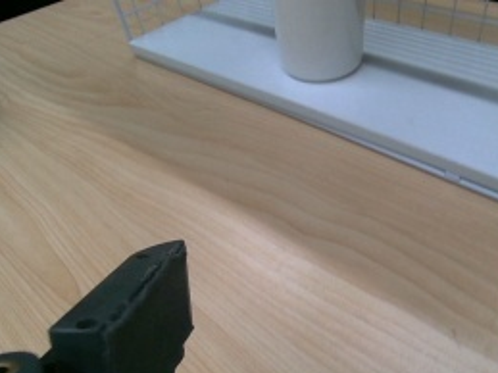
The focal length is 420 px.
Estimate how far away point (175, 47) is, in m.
0.378
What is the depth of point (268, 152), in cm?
28.9
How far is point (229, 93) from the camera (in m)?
0.347
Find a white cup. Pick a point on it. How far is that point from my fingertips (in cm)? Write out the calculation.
Where the fingertips would meet: pixel (345, 254), depth ≈ 11.2 cm
White cup: pixel (320, 24), depth ≈ 28.1 cm
Forward = object depth - fingertip depth = 28.1 - 11.2 = 16.9 cm
Right of the fingertips ≈ -0.4 cm
Down from the fingertips ≈ -14.6 cm
Total distance = sqrt(forward^2 + right^2 + down^2) = sqrt(16.9^2 + (-0.4)^2 + (-14.6)^2) = 22.3 cm
